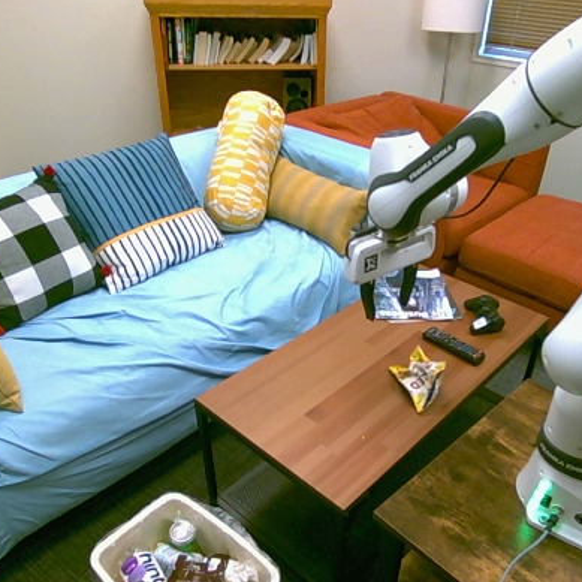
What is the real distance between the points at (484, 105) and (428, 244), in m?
0.384
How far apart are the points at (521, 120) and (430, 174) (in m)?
0.138
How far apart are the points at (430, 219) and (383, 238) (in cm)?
14.0
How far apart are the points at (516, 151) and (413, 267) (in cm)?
39.0
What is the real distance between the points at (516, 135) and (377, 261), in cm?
36.8
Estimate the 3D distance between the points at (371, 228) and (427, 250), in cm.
14.4
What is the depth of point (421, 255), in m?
1.144
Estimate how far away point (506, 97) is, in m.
0.762
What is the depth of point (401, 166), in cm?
98.5
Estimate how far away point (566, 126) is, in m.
0.754
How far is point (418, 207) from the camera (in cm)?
87.6
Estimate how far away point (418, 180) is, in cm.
85.7
